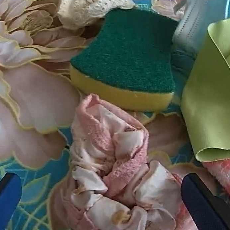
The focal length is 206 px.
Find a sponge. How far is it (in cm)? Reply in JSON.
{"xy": [127, 66], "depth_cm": 13.7}
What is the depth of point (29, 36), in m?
0.20
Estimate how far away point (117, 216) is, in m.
0.10
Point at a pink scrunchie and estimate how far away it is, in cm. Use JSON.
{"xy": [117, 189], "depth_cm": 10.7}
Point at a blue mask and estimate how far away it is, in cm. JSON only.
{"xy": [210, 12], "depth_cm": 13.1}
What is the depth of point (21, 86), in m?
0.17
